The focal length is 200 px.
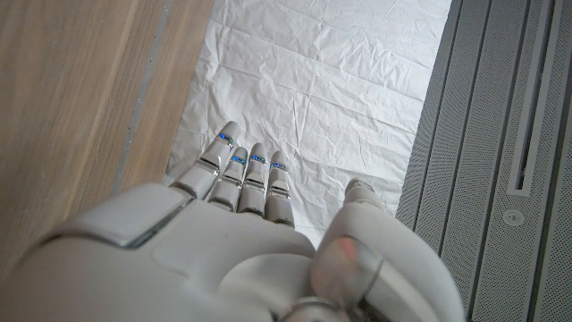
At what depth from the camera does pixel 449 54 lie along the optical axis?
60.60 inches

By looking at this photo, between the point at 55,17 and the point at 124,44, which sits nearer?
the point at 55,17

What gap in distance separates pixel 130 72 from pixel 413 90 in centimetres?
89.4

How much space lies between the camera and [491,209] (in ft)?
3.556

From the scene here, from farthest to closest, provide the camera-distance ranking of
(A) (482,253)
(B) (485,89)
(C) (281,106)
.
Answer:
(B) (485,89)
(A) (482,253)
(C) (281,106)

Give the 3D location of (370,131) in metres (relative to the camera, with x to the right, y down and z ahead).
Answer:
(0.327, -0.119, 0.734)

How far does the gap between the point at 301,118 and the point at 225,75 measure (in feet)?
0.869

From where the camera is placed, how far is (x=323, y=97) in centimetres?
67.9

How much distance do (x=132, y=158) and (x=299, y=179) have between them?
0.459m

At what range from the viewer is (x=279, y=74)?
63.7 centimetres

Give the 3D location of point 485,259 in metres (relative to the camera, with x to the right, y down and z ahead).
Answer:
(1.080, 0.461, 1.052)

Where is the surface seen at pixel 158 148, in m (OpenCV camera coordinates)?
(-0.284, -0.036, 0.456)

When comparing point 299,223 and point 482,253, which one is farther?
point 482,253

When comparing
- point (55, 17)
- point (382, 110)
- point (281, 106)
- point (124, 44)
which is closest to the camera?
point (55, 17)

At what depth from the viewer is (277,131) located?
63.9 cm

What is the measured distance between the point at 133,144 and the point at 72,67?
6.75 inches

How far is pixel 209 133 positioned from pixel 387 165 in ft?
2.132

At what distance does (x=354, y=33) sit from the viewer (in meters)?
0.700

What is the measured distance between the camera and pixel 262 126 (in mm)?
626

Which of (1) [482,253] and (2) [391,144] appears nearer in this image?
(2) [391,144]

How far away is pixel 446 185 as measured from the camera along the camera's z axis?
133.3 centimetres

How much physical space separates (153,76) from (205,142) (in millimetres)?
252

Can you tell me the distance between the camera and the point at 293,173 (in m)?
0.661
